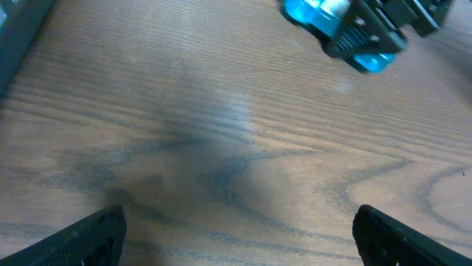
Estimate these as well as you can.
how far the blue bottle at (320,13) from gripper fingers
23.7 centimetres.
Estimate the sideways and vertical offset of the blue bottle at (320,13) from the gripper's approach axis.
8.7 centimetres to the right and 7.5 centimetres up.
